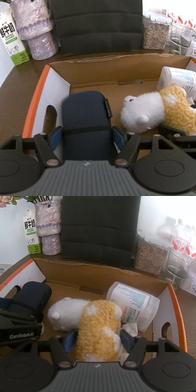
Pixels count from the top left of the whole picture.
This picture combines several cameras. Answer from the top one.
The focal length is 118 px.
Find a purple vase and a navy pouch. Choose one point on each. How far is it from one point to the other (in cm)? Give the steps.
Purple vase: pixel (36, 25), depth ≈ 27.6 cm
Navy pouch: pixel (87, 110), depth ≈ 15.4 cm
Difference in the image plane ≈ 27.8 cm
Depth difference = 27.6 - 15.4 = 12.2 cm
Distance = sqrt(difference in the image plane^2 + depth difference^2) = sqrt(27.8^2 + 12.2^2) = 30.4 cm
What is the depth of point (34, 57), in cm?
38.0
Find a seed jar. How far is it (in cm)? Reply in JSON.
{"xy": [154, 35], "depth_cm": 29.1}
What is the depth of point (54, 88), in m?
0.20
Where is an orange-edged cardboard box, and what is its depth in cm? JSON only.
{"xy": [36, 101], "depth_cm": 15.4}
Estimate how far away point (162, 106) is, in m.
0.14
